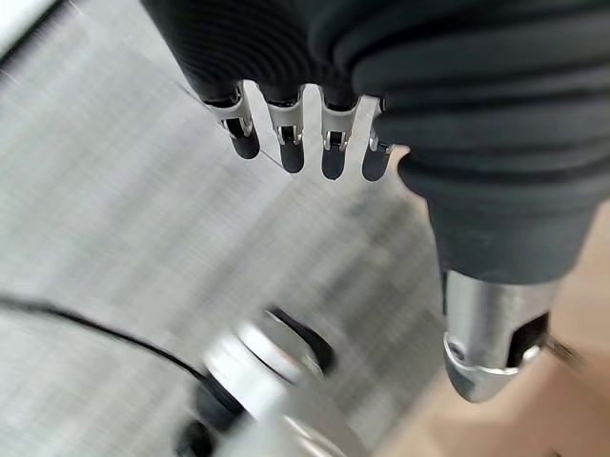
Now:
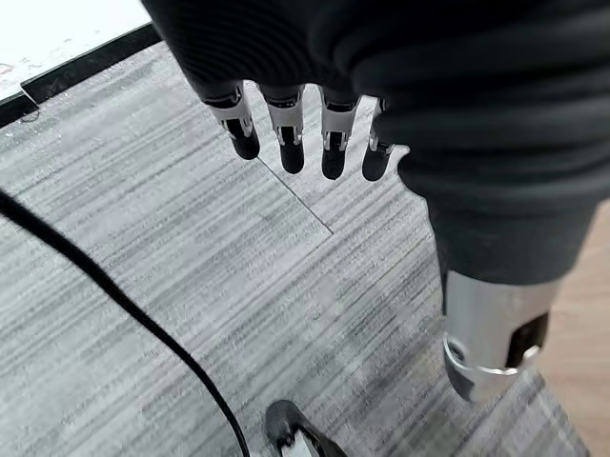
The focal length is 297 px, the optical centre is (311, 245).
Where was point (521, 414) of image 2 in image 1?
hidden
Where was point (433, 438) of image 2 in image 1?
[402, 323]
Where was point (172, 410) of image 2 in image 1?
[211, 335]
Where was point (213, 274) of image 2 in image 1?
[215, 232]
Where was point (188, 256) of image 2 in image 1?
[191, 221]
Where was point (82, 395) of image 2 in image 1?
[145, 336]
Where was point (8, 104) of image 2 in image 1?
out of view
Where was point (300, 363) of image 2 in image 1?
[298, 288]
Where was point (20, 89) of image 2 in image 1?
out of view
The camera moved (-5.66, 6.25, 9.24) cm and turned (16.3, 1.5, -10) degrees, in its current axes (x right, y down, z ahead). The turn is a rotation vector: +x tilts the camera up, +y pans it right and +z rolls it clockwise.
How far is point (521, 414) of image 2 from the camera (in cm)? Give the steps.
In image 1: hidden, so can't triangulate
Depth by eye ≈ 46.3 cm
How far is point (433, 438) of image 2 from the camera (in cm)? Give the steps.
In image 1: (402, 323)
Lens distortion: small
Corrected for the turn = (402, 323) rotated by (-16.3, -1.5, 10) degrees = (381, 439)
Parallax in x = 381 - 433 = -52 px
Pixels from centre = 381 - 311 = 70 px
Depth = (focal length × move right - pixels from centre × move ahead) / parallax = (297 × (-5.66) - 70 × 9.24) / (-52) = (-1681.02 - 646.8) / (-52) = -2327.82 / (-52) = 44.8 cm
